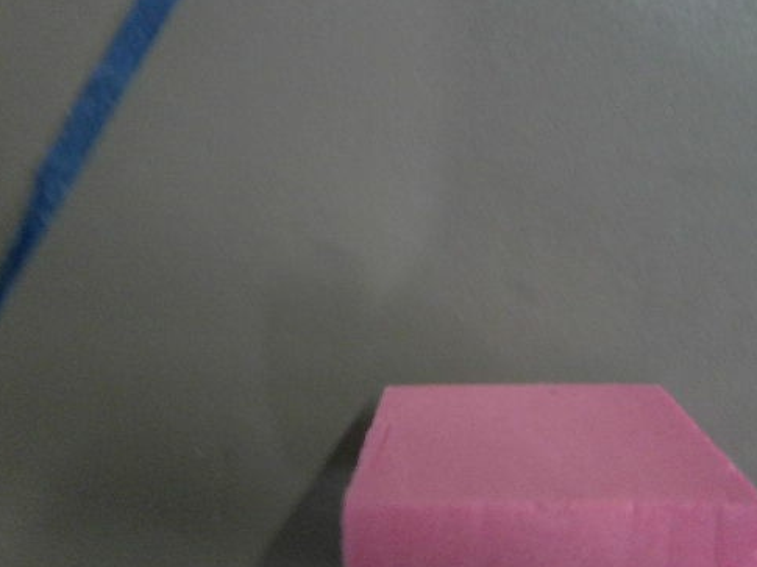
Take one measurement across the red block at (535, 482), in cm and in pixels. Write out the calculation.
True size ≈ 6.6 cm
Endpoints: (348, 482), (749, 482)
Apparent size = 749 − 348 = 401 px
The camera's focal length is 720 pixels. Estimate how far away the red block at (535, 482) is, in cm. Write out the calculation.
Depth = focal length × true size / apparent size = 720 × 6.6 / 401 = 11.9 cm
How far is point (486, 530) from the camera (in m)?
0.110
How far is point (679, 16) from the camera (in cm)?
19.3
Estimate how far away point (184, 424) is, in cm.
19.8
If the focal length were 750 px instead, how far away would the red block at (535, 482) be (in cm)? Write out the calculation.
Depth = focal length × true size / apparent size = 750 × 6.6 / 401 = 12.3 cm
